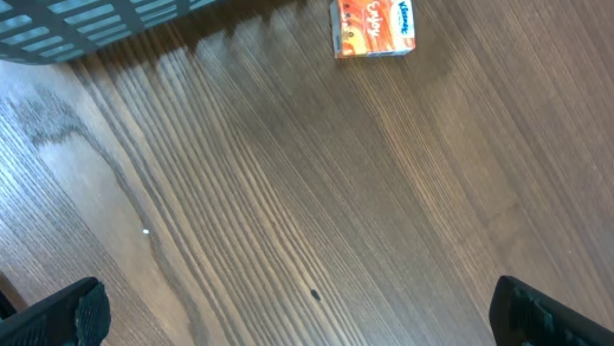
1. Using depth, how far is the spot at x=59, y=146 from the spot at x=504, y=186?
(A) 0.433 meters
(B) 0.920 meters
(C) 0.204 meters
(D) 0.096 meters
A
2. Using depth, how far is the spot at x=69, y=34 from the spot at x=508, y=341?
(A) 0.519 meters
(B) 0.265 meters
B
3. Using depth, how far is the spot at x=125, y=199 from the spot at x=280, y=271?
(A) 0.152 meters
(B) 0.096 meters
A
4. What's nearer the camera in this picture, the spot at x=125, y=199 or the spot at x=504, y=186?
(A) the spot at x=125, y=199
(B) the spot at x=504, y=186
A
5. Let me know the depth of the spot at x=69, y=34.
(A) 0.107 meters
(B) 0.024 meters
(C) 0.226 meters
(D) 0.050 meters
C
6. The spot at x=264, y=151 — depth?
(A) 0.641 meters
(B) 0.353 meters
B
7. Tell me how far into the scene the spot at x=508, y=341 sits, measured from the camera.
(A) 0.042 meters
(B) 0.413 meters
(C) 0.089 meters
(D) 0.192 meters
C
